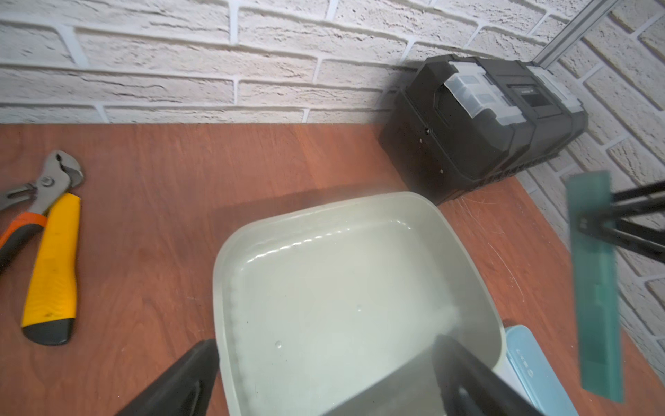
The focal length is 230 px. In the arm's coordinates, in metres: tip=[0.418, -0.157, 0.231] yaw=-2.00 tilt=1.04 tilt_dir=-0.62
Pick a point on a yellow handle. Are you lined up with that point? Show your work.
Yellow handle: at (59, 236)
Where the gripper would land, going straight down: (273, 357)
Gap right in the image ≈ -0.242 m
Gap up in the image ≈ 0.106 m
Image right, in the arm's axes = (cos(yaw), sin(yaw)) = (cos(-2.00), sin(-2.00)) = (-0.416, -0.909)
Image up, in the arm's axes = (-sin(yaw), cos(yaw)) = (0.909, -0.416)
Move = gap right * image right + gap up * image up = -0.242 * (-0.416, -0.909) + 0.106 * (0.909, -0.416) = (0.197, 0.176) m
New position = tip + move = (0.418, -0.157) + (0.197, 0.176) = (0.615, 0.019) m
Length of the move = sqrt(0.197^2 + 0.176^2) = 0.264 m
Lined up (within 0.02 m)? 0.264 >= 0.02, so no
